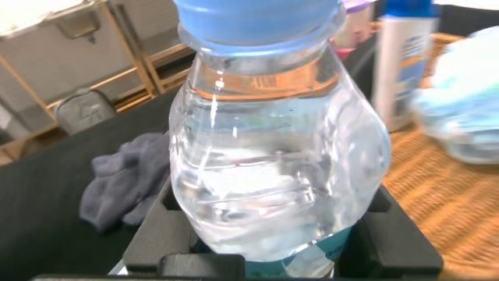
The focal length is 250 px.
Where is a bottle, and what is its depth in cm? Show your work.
Location: (409, 19)
Opposite edges: (376, 57), (424, 69)
Size in pixels = sqrt((424 - 376)^2 + (69 - 57)^2) = 49 px
Actual size: about 5.0 cm
Depth = focal length * actual size / size in pixels = 250 * 5.0 / 49 = 25.5 cm
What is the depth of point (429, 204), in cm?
24.7
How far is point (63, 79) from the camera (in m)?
1.78
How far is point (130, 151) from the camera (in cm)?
33.2
